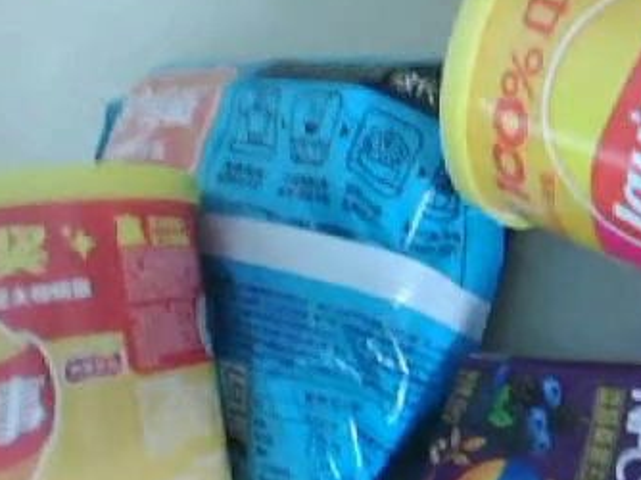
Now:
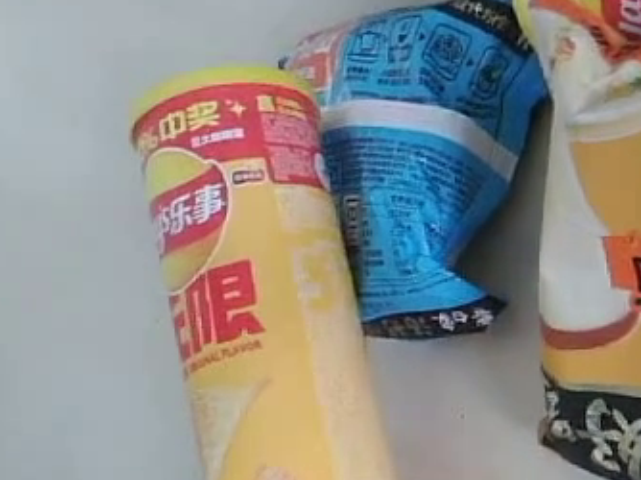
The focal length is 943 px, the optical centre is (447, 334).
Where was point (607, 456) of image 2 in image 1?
out of view
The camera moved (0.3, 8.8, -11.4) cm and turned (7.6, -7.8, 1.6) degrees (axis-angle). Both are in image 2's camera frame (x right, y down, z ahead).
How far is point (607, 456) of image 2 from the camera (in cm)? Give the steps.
Match in image 1: out of view, so can't triangulate
Depth ≈ 27.3 cm
